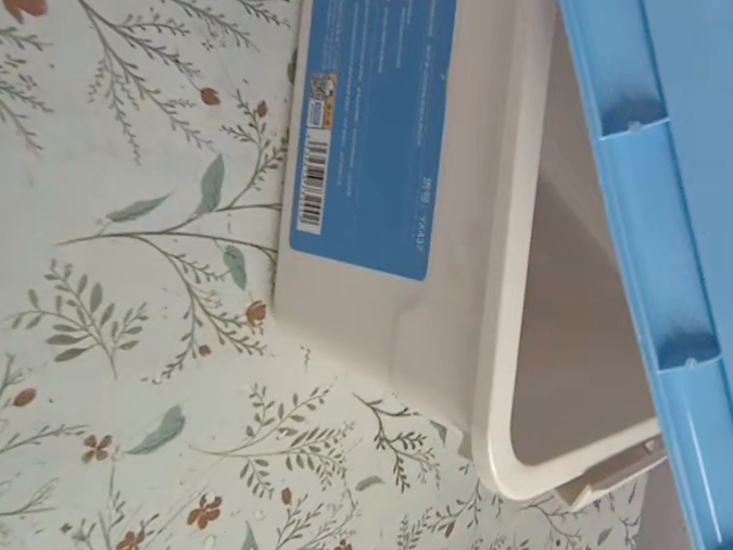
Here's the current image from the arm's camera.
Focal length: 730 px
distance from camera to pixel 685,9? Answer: 19.5 cm.
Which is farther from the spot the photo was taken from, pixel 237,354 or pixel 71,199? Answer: Pixel 237,354.
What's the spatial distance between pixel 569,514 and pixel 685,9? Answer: 55.6 cm.
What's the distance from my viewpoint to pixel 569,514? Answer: 66.6 cm.
